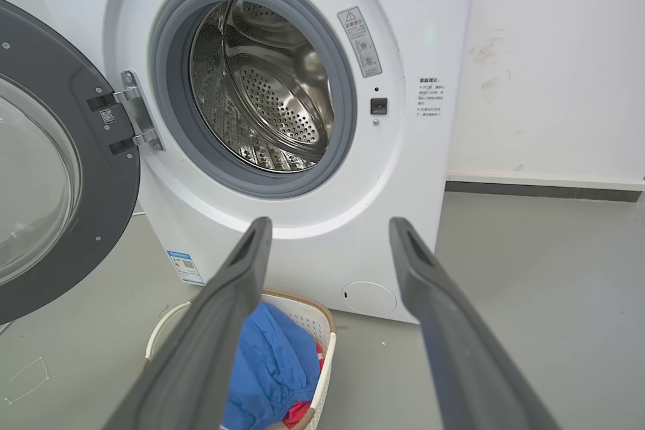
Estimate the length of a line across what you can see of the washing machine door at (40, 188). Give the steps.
Actual size ≈ 43.1 cm
Endpoints: (40, 21), (40, 307)
Apparent size = 307 - 21 = 286 px
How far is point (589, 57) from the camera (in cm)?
75.8
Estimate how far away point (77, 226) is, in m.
0.478
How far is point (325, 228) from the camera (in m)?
0.546
